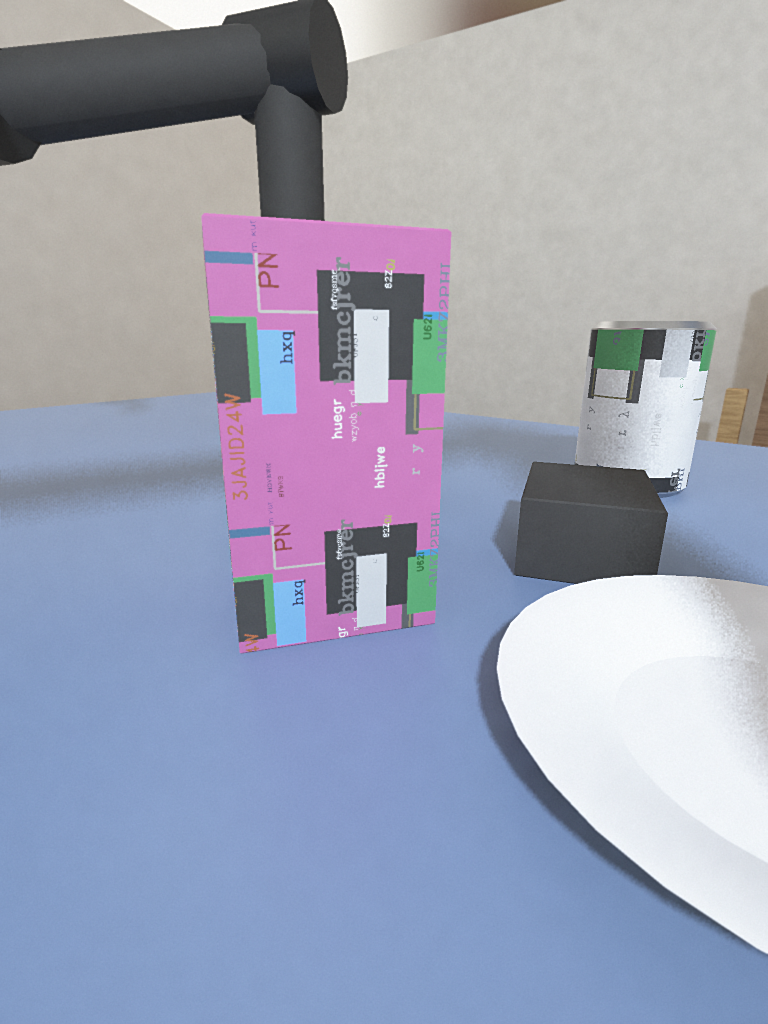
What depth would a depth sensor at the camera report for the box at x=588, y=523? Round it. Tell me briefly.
9 inches or so.
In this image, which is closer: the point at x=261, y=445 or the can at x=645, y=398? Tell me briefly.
It looks like the point at x=261, y=445 is nearer.
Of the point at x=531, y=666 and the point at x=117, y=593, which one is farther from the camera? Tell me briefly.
The point at x=117, y=593 sits farther back.
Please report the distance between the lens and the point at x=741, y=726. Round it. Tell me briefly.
I'd say 6 inches.
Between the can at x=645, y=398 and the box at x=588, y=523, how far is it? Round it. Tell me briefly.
roughly 6 inches
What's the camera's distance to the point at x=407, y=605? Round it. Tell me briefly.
Maybe 8 inches.
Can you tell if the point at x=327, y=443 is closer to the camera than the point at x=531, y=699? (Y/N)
N
